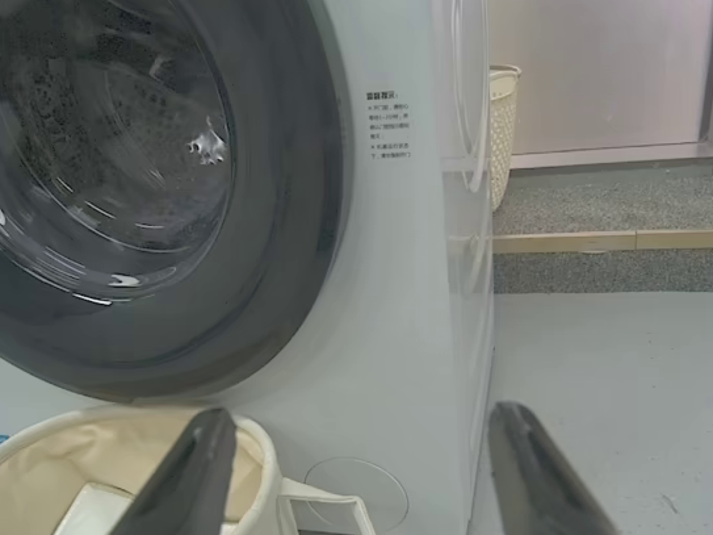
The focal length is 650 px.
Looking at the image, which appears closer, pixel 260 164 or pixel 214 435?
pixel 214 435

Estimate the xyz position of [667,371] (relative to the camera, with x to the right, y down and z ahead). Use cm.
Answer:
(45.4, 15.2, 93.0)

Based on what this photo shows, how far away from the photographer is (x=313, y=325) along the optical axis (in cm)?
56.6

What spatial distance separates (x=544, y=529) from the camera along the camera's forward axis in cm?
7.9

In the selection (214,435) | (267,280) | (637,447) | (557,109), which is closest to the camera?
(214,435)

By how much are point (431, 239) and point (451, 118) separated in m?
0.10

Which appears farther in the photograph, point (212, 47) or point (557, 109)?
point (557, 109)

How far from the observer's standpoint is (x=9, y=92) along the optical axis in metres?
0.61

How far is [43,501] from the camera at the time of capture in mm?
635

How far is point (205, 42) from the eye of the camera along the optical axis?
0.47 meters

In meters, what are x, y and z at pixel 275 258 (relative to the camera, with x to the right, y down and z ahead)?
(-0.065, -0.006, 0.512)

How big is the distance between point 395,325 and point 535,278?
711 mm

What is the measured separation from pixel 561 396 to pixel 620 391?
0.273 ft

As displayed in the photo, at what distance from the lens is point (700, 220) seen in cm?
112.6

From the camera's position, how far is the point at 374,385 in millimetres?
578

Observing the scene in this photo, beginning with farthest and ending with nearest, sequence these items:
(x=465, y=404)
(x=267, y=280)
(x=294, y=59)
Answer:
(x=465, y=404), (x=267, y=280), (x=294, y=59)

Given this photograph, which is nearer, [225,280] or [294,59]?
[294,59]

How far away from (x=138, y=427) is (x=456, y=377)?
330mm

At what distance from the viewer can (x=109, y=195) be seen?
658 mm

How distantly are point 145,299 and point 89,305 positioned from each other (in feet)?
0.20

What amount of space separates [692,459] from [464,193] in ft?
1.51

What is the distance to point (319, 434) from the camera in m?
0.62

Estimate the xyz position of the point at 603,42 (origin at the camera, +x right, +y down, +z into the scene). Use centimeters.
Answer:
(47.9, -43.5, 129.8)
